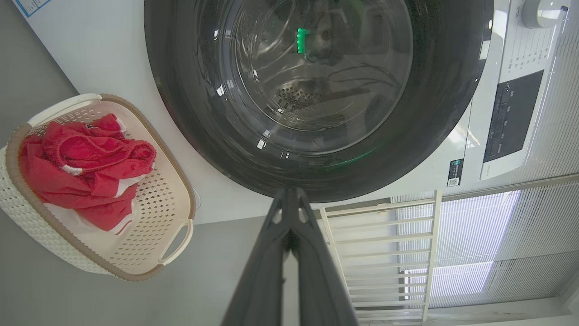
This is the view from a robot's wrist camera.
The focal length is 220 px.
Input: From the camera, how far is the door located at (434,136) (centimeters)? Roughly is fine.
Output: 33 cm.
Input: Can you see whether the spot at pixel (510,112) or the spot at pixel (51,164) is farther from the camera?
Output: The spot at pixel (510,112).
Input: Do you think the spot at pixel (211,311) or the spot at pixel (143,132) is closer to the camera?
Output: The spot at pixel (143,132).
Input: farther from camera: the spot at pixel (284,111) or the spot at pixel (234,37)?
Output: The spot at pixel (284,111).
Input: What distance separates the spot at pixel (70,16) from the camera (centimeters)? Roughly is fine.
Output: 33 cm.
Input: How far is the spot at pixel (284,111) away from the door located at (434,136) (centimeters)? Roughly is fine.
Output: 25 cm.
